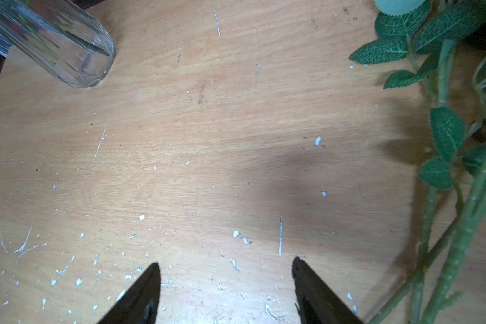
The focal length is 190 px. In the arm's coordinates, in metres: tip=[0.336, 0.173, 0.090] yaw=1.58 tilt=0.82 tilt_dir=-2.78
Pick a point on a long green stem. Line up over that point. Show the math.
Long green stem: at (442, 288)
Where the gripper would land: (255, 251)
Error right in the image ≈ 0.114 m
Error up in the image ≈ -0.012 m
Image right, in the arm's axes = (cos(yaw), sin(yaw)) = (cos(1.58), sin(1.58)) = (-0.009, 1.000)
Image up, in the arm's axes = (-sin(yaw), cos(yaw)) = (-1.000, -0.009)
Move = error right * image right + error up * image up = 0.114 * (-0.009, 1.000) + (-0.012) * (-1.000, -0.009) = (0.011, 0.114) m
New position = tip + move = (0.336, 0.173) + (0.011, 0.114) = (0.347, 0.287) m
Distance to move = sqrt(0.011^2 + 0.114^2) = 0.115 m
Lined up to begin with (within 0.02 m)? 0.115 >= 0.02, so no
